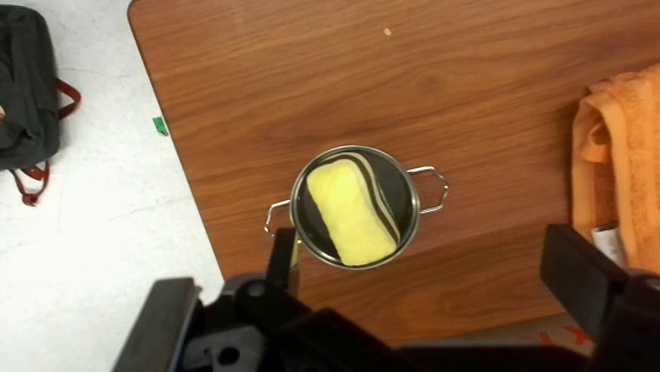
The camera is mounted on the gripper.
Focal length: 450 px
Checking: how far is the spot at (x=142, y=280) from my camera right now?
124.0 centimeters
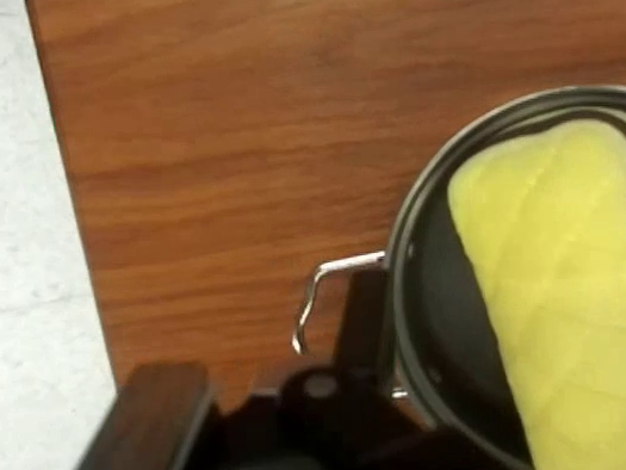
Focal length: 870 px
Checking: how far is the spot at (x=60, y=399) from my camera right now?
109.1 centimeters
